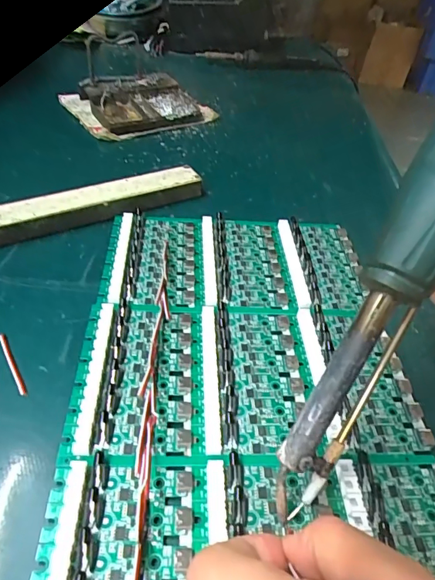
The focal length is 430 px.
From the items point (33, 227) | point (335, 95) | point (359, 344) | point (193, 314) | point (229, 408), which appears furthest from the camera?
point (335, 95)

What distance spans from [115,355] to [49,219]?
134 mm

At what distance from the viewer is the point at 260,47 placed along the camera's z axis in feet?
2.08

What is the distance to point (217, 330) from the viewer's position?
267mm

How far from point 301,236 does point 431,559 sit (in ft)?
0.74

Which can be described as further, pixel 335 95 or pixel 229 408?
pixel 335 95

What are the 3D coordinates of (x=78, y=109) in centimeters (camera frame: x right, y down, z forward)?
(-15.6, -20.3, 48.1)

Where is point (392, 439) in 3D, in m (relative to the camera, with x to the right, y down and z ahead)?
(0.092, 0.078, 0.225)

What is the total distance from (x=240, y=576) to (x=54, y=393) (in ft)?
0.47

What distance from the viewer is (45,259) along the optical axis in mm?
305

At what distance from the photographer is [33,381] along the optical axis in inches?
9.21

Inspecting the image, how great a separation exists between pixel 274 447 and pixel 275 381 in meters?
0.04

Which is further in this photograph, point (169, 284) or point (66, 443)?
point (169, 284)

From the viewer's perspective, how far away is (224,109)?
523mm

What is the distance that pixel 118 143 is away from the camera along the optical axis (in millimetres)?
439

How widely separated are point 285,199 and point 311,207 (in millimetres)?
24

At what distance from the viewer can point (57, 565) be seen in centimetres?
16.9

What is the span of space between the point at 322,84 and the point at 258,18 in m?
0.13

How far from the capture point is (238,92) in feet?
1.87

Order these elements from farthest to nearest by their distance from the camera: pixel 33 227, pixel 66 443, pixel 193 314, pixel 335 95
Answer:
1. pixel 335 95
2. pixel 33 227
3. pixel 193 314
4. pixel 66 443

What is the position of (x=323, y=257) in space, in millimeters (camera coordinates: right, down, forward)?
(82, -25, 332)

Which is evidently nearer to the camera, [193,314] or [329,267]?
[193,314]

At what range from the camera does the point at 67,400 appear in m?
0.23
